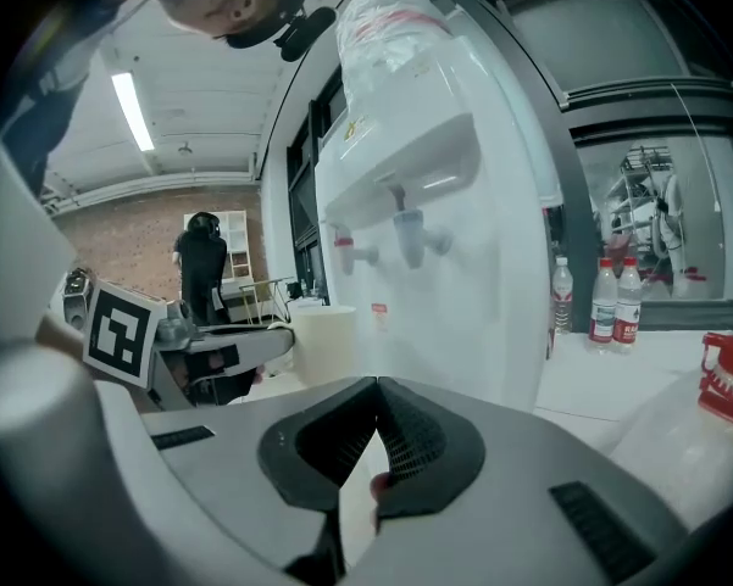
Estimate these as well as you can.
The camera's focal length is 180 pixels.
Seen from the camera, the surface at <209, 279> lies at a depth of 1.08m.
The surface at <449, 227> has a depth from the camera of 0.16m.
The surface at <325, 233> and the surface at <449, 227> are 0.21m apart.
